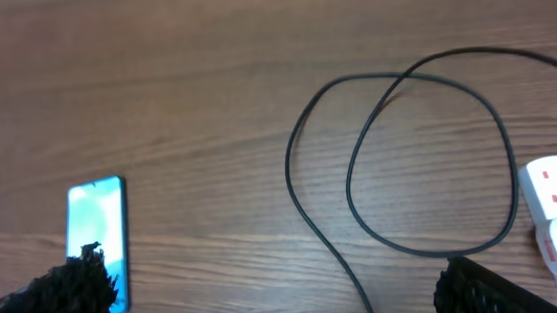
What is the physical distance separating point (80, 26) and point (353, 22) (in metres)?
0.418

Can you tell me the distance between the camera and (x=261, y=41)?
1.468ft

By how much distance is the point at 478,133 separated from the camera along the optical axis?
1.169 ft

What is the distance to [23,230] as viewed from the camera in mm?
430

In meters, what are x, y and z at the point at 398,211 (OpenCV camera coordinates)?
(0.124, 0.056, 0.349)

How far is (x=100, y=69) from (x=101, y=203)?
20.5 centimetres

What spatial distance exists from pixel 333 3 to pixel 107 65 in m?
0.333

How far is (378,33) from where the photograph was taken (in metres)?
0.417

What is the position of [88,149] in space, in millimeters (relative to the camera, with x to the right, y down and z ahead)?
(-252, -9, 449)

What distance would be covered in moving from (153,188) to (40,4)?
0.411 meters

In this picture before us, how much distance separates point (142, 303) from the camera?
14.66 inches

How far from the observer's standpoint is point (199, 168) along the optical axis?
0.408 metres

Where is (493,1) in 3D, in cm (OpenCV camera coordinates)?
(26.0, -18.8, 39.9)

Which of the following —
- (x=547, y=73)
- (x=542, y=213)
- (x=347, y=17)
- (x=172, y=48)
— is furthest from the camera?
(x=172, y=48)

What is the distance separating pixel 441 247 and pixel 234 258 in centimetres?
21.1

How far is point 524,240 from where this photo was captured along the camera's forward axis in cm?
31.8

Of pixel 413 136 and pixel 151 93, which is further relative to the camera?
pixel 151 93

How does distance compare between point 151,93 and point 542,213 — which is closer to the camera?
point 542,213

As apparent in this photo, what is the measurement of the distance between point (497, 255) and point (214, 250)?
0.283 meters

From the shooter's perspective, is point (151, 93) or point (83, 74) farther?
point (83, 74)

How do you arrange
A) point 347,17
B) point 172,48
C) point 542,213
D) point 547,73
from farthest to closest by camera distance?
point 172,48, point 347,17, point 547,73, point 542,213

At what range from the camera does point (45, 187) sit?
44.4 cm

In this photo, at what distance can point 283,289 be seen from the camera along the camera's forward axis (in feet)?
1.142
